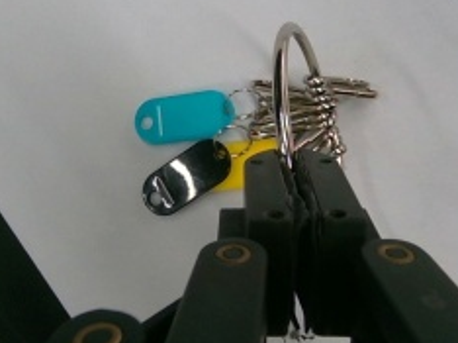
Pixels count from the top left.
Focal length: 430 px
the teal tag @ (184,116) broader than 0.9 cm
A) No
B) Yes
B
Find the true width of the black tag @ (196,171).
2.0 cm.
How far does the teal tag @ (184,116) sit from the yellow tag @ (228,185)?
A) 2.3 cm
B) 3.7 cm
B
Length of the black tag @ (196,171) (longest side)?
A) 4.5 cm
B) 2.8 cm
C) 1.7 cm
A
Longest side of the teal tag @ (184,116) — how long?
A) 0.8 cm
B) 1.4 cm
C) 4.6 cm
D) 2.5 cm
C
